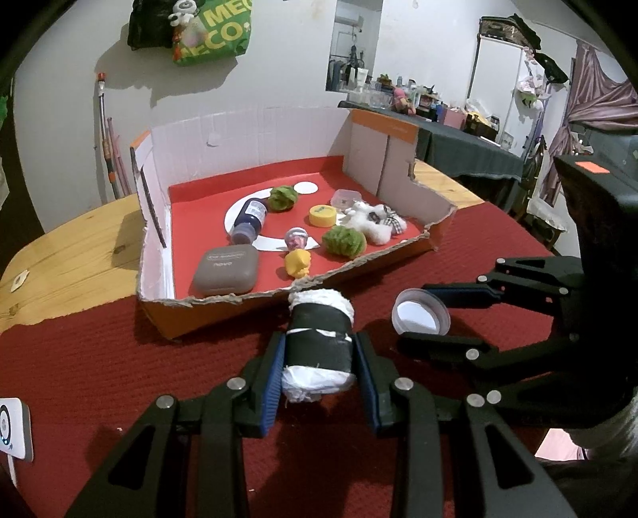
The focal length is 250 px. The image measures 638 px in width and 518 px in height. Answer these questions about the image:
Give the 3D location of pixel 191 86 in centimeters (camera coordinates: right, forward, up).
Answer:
(-57.8, 73.9, 86.3)

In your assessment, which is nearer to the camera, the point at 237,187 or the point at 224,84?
the point at 237,187

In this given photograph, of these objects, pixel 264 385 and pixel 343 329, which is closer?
pixel 264 385

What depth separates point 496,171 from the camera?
1.059m

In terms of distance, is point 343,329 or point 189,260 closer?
point 343,329

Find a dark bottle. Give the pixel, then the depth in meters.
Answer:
(249, 219), 0.210 meters

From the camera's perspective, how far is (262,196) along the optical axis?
29.2 centimetres

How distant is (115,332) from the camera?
143 mm

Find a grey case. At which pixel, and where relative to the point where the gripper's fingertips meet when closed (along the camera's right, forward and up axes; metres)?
(225,269), offset (-0.066, 0.033, 0.040)

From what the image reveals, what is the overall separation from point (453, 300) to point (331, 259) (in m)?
0.107

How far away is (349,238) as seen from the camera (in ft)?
0.665

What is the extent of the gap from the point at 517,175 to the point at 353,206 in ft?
5.991

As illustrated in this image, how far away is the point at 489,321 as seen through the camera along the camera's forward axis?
0.603 ft

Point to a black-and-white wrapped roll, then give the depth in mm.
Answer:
(319,342), 106 mm

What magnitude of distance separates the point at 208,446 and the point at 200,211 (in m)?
0.269

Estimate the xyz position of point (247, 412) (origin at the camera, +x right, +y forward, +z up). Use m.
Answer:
(-0.023, 0.069, -0.044)

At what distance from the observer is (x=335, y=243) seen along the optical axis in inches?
8.05

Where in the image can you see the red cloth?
(80, 378)

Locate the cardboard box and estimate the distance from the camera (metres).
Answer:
[223, 309], 0.135 metres

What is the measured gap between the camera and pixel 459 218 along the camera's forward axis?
314mm

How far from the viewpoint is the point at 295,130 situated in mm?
285

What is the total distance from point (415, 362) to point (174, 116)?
1.270m

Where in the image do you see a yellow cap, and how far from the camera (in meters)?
(322, 214), 0.248 meters
